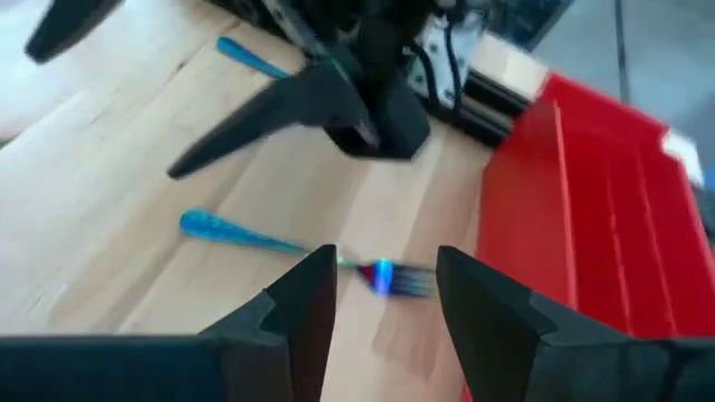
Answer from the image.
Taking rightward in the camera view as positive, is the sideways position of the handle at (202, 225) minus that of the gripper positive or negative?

negative

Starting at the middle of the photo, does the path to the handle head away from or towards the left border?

towards

